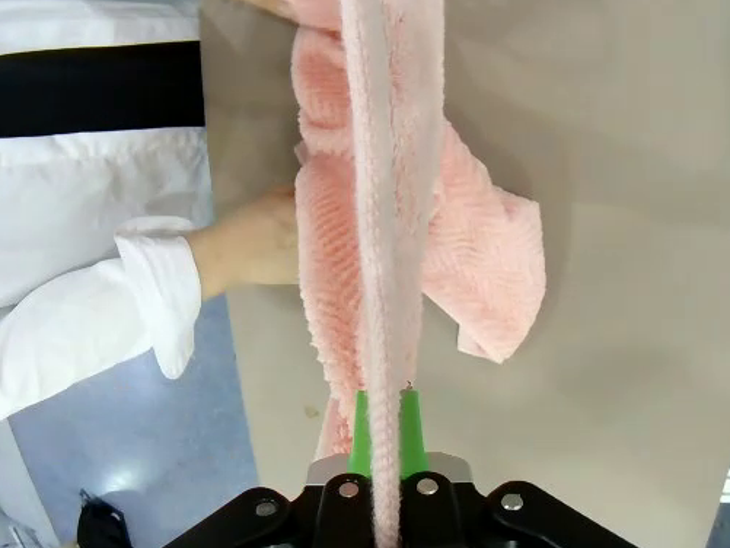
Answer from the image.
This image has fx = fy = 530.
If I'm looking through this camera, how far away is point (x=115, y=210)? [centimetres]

49.8

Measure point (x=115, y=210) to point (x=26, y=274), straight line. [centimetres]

11.8

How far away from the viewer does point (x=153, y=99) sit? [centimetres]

51.2

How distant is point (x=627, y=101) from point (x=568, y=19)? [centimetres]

9.1

